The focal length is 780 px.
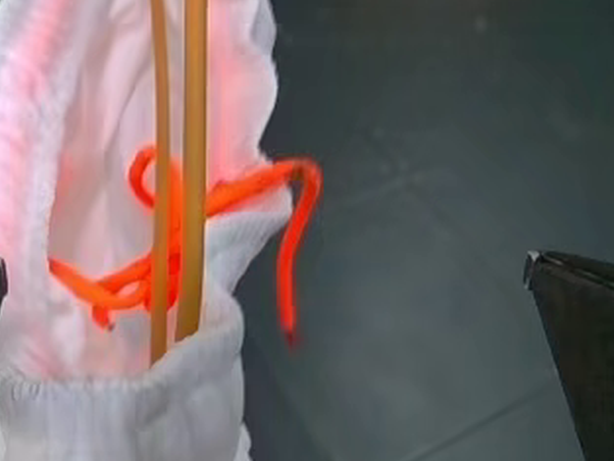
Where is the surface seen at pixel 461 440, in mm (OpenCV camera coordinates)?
(203, 279, 1078)

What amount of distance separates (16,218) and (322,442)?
96.3cm

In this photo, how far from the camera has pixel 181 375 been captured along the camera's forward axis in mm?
112

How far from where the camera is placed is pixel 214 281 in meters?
0.124

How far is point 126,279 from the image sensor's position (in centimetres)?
12.4

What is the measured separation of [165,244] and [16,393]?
0.133ft

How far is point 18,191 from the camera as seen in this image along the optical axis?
0.123 metres

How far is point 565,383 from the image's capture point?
0.349 feet

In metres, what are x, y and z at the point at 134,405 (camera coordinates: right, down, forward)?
(-0.023, 0.023, 0.102)

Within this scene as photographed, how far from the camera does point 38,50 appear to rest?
5.34 inches

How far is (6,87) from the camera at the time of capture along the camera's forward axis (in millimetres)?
132

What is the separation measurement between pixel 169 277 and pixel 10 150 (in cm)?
3.6

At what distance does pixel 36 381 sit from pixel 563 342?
6.8 centimetres

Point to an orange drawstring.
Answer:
[218, 203]

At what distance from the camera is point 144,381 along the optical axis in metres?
0.104
